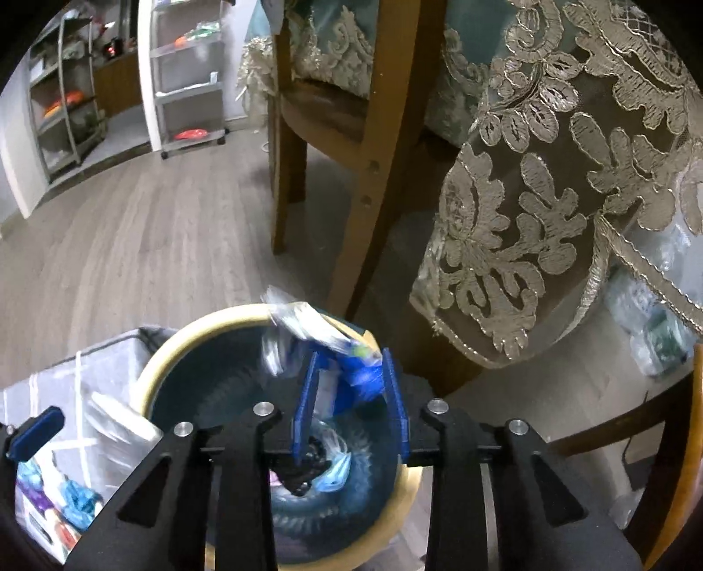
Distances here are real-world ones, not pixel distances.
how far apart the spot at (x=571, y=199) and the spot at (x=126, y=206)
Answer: 118.8 centimeters.
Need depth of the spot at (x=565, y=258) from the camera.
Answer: 10.0 centimeters.
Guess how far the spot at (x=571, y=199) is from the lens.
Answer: 8.3 centimeters.
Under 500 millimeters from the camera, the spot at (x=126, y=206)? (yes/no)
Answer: No.
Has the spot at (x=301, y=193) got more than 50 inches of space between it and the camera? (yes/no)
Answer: No.
